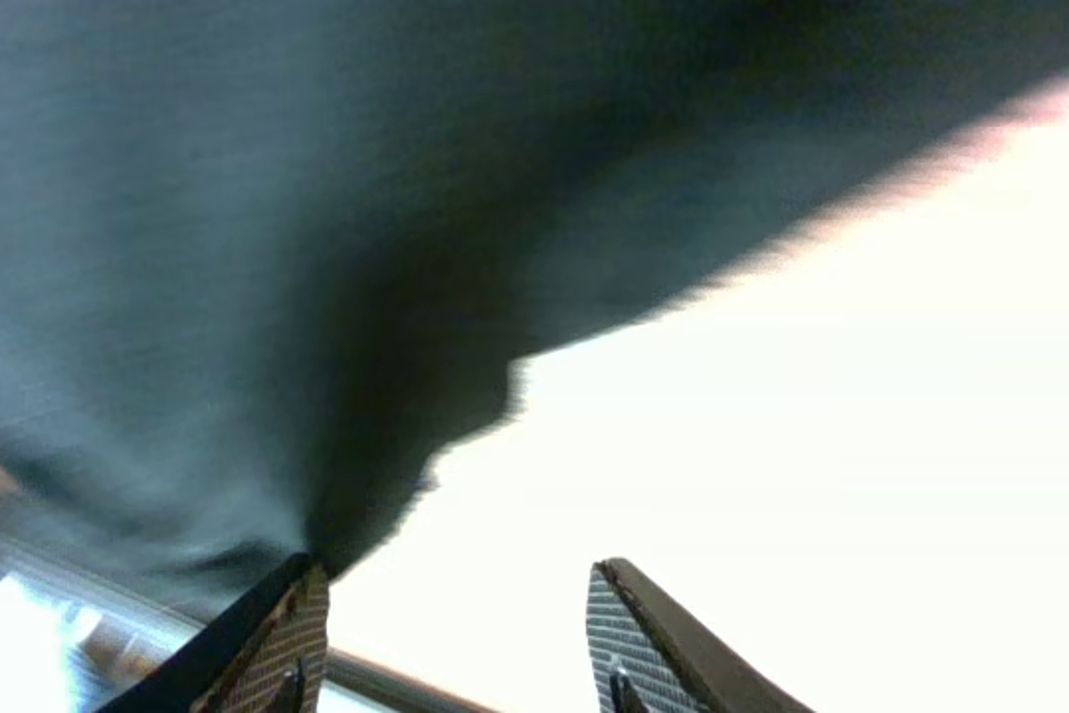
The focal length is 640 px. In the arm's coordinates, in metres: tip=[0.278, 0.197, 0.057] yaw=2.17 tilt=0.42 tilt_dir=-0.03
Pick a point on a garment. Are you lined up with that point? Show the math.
Garment: pixel (220, 220)
Going straight down, the gripper lands at: (532, 316)
Error right in the image ≈ -0.071 m
Error up in the image ≈ 0.013 m
Image right, in the arm's axes = (cos(yaw), sin(yaw)) = (cos(2.17), sin(2.17)) = (-0.564, 0.826)
Image up, in the arm's axes = (-sin(yaw), cos(yaw)) = (-0.826, -0.564)
Move = error right × image right + error up × image up = -0.071 × (-0.564, 0.826) + 0.013 × (-0.826, -0.564) = (0.029, -0.066) m
Target = tip + move = (0.278, 0.197) + (0.029, -0.066) = (0.307, 0.131) m
Length of the move = √(0.029² + (-0.066)²) = 0.072 m
Lined up (within 0.02 m)? 0.072 ≥ 0.02, so no
